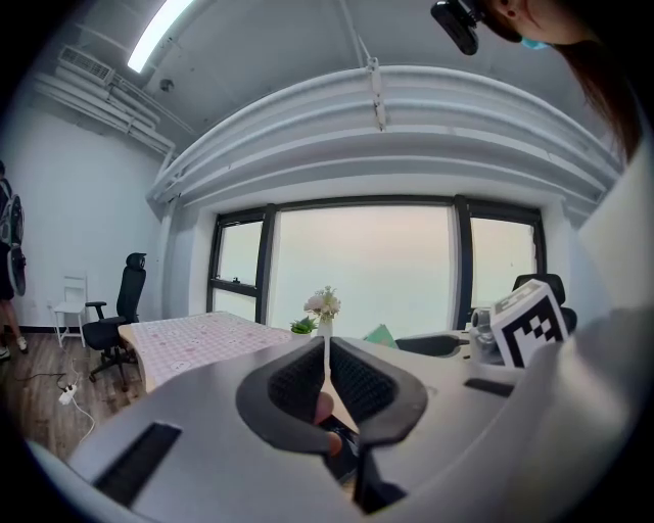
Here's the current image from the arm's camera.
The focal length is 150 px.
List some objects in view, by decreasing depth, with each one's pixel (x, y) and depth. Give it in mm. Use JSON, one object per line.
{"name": "green potted plant", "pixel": [306, 326], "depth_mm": 724}
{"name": "flower vase", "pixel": [325, 328], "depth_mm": 672}
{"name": "green book", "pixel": [381, 335], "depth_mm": 186}

